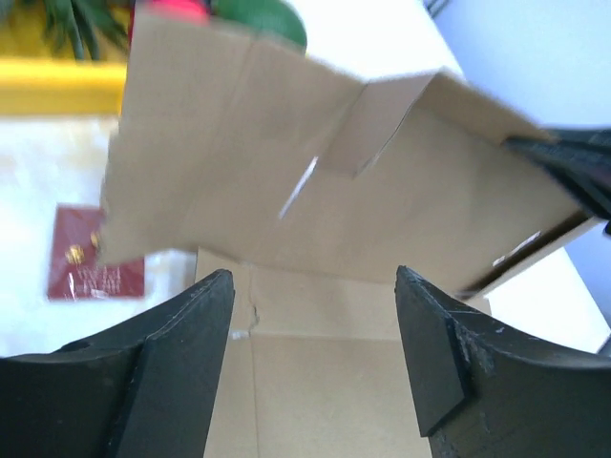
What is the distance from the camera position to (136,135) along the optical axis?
0.621 feet

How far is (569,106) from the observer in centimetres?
64.5

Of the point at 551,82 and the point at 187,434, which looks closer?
the point at 187,434

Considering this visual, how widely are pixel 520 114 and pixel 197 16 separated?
0.252 meters

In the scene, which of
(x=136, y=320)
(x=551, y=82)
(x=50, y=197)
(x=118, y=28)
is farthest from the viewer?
(x=551, y=82)

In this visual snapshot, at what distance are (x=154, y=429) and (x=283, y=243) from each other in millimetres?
236

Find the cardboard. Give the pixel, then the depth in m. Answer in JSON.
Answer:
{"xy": [325, 191], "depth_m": 0.272}

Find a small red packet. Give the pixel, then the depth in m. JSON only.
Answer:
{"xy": [92, 267], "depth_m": 0.259}

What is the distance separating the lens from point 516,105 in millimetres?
710

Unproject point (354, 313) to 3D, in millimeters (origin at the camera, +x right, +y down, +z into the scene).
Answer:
(43, 81, 361)

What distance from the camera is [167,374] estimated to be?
8.4 centimetres

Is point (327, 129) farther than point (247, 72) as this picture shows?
Yes

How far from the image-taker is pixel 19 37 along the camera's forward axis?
290 millimetres

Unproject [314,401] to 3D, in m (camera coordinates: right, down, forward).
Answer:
(0.003, 0.142, 0.306)

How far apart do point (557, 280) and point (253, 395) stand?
0.528m

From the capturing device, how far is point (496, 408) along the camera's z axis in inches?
2.55

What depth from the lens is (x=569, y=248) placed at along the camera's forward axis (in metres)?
0.677

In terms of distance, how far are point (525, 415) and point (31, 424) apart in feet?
0.233

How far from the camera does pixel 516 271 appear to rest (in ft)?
1.286
